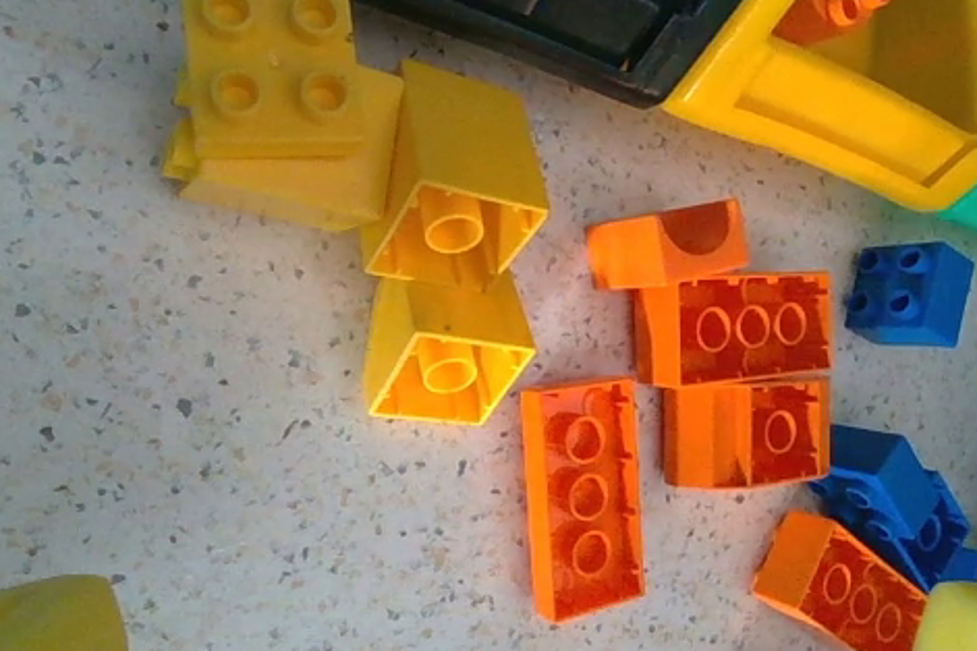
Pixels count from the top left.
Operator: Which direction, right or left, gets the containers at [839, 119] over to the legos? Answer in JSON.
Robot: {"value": "left"}
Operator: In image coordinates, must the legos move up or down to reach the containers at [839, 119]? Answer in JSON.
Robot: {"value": "up"}
